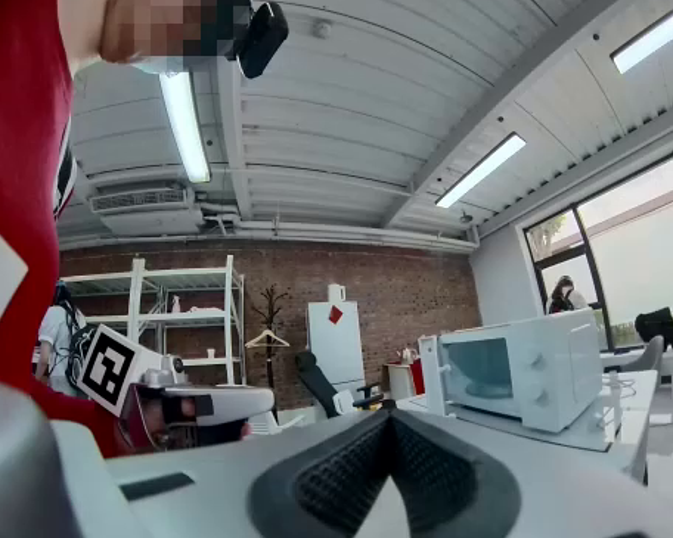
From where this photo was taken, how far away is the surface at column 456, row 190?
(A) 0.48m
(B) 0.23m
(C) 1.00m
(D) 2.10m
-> (D) 2.10m
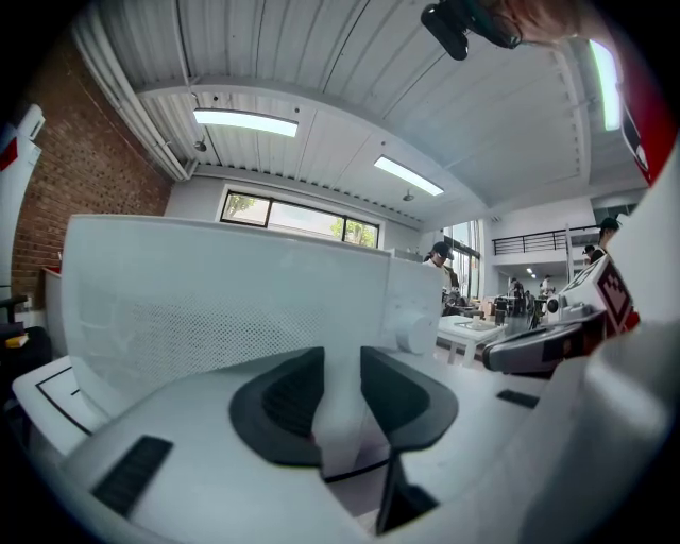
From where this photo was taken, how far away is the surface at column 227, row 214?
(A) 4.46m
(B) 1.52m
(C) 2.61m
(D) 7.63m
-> (C) 2.61m
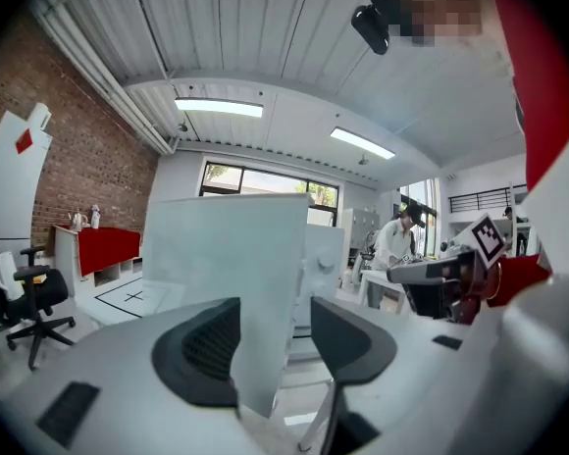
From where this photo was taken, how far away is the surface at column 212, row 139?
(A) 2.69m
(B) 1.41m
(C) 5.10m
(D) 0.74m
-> (A) 2.69m
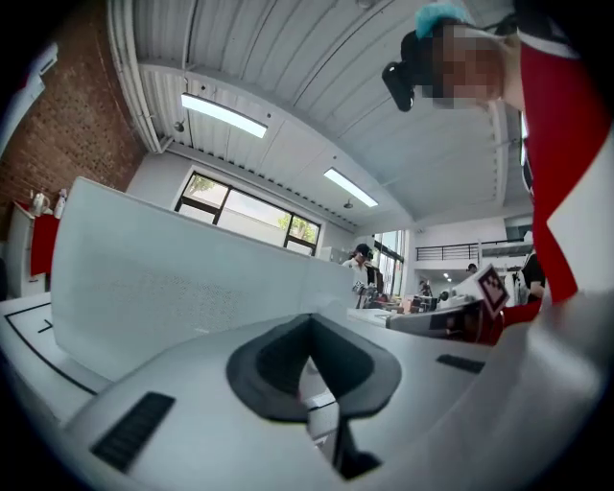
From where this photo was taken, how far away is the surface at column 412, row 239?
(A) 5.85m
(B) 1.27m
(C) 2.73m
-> (A) 5.85m
